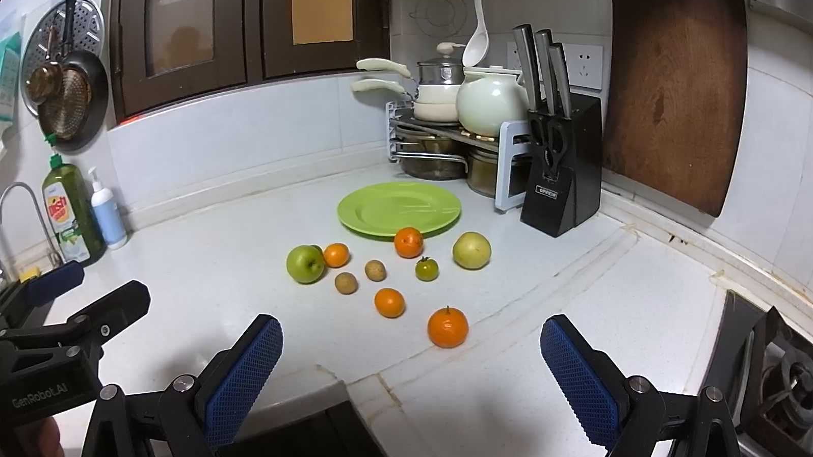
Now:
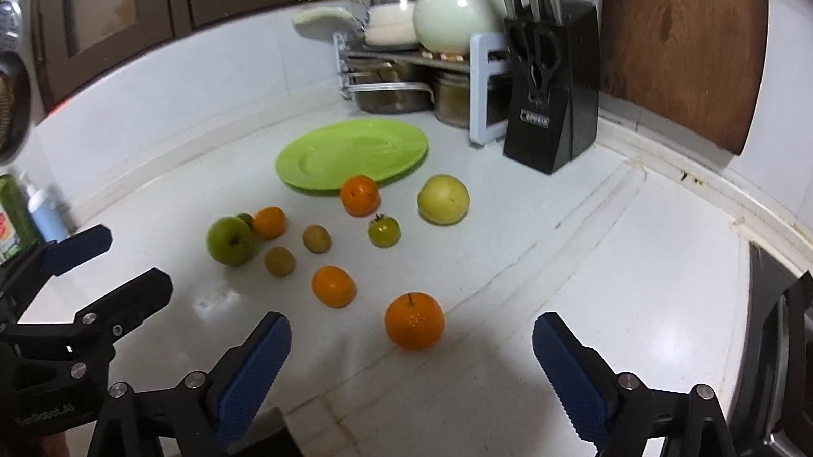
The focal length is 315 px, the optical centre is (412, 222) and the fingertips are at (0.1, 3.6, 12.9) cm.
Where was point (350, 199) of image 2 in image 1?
[401, 245]
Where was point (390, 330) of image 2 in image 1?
[430, 332]
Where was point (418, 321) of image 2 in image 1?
[451, 325]
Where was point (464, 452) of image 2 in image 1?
[476, 416]
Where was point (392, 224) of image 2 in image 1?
[433, 265]
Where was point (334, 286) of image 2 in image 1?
[391, 301]
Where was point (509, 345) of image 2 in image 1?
[511, 350]
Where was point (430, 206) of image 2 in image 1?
[461, 254]
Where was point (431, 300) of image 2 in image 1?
[461, 314]
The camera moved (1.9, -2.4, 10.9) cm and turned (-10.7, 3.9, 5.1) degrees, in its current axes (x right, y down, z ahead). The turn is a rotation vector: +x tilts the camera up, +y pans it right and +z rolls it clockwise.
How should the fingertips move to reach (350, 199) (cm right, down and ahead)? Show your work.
Match in image 1: (401, 245)
Lens distortion: small
Without the rotation = (401, 245) rotated by (10.7, -3.9, -5.1) degrees = (379, 188)
Shift in x = 379 - 350 = 29 px
Pixels from centre = 379 - 412 = -33 px
Depth = (focal length × move right - pixels from centre × move ahead) / shift = (315 × 1.9 - (-33) × 10.9) / 29 = (598.5 - (-359.7)) / 29 = 958.2 / 29 = 33.0 cm
Right of the camera = (x - centre x) × depth / focal length = (350 - 412) × 33.0 / 315 = -6.5 cm
Down from the camera = (y - centre y) × depth / focal length = (199 - 222) × 33.0 / 315 = -2.4 cm
Offset = (right, down, depth) - fingertips = (-6.5, -2.4, 33.0) - (0.1, 3.6, 12.9) = (-6.6, -6.0, 20.1) cm
Between the fingers? no
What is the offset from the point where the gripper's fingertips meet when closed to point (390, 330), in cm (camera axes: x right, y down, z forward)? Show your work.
Match in image 1: (430, 332)
Lens distortion: small
Without the rotation = (430, 332) rotated by (10.7, -3.9, -5.1) degrees = (415, 268)
Shift in y = 268 - 330 = -62 px
Pixels from centre = 268 - 222 = 46 px
Depth = (focal length × move down - pixels from centre × move ahead) / shift = (315 × (-2.4) - 46 × 10.9) / (-62) = (-756 - 501.4) / (-62) = -1257.4 / (-62) = 20.3 cm
Right of the camera ≈ -1.5 cm
Down from the camera ≈ 7.3 cm
Offset = (right, down, depth) - fingertips = (-1.5, 7.3, 20.3) - (0.1, 3.6, 12.9) = (-1.6, 3.7, 7.4) cm
Between the fingers? no
